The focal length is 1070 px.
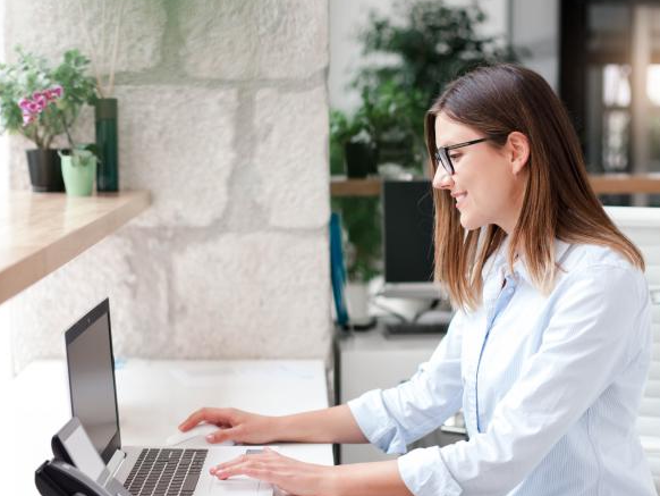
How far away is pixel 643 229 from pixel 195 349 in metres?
1.09

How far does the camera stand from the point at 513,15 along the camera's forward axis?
5250mm

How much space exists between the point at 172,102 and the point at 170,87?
34 millimetres

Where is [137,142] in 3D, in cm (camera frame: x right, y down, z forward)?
(-45, -25, 254)

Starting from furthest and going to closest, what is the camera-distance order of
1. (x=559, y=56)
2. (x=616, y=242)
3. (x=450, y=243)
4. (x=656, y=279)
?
(x=559, y=56) → (x=656, y=279) → (x=450, y=243) → (x=616, y=242)

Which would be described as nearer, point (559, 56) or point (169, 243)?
point (169, 243)

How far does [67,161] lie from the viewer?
2.31 m

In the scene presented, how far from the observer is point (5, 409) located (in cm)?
211

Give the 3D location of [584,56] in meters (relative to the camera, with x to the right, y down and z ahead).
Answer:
(1.24, -0.93, 5.22)

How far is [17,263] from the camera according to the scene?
1.20 m

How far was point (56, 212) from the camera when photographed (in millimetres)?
1889

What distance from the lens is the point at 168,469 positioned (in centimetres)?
171

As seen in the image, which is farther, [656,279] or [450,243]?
[656,279]

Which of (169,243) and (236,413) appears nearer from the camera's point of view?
(236,413)

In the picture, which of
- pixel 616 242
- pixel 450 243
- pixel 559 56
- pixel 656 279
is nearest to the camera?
pixel 616 242

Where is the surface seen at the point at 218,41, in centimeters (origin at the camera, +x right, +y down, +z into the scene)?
(-26, -48, 252)

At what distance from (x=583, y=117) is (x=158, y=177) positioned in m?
3.17

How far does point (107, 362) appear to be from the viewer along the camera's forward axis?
1.80 m

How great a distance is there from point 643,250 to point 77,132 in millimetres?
1337

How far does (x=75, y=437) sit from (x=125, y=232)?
48.1 inches

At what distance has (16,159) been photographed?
252cm

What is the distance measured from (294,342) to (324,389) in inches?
13.1

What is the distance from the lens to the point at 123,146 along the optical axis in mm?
2542
